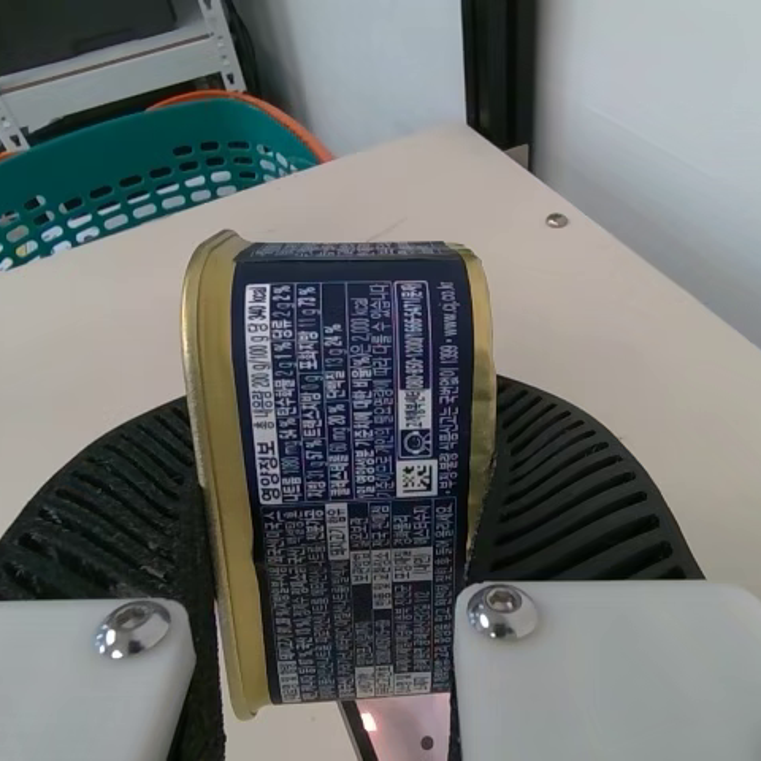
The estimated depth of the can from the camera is 95 millimetres.
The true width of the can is 45 millimetres.
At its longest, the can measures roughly 77 millimetres.
